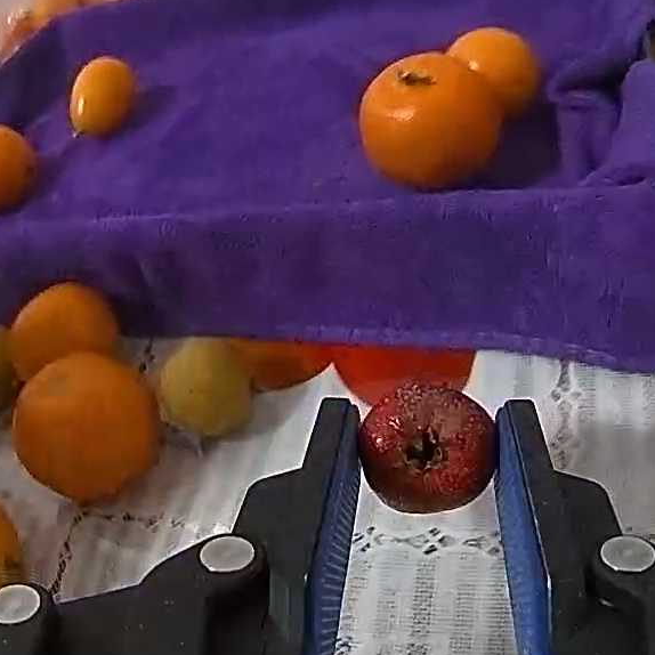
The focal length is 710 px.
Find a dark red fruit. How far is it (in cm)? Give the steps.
Location: (428, 441)
Edges: (428, 383), (428, 512)
Span in pixels = 512 - 383 = 129 px
Physical span ≈ 2.2 cm
Depth = focal length * physical span / span in pixels = 710 * 2.2 / 129 = 12.1 cm
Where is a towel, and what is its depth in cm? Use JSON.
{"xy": [606, 240], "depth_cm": 15.2}
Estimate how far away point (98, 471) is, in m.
0.15
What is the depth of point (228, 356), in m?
0.17
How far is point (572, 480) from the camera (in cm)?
9.6
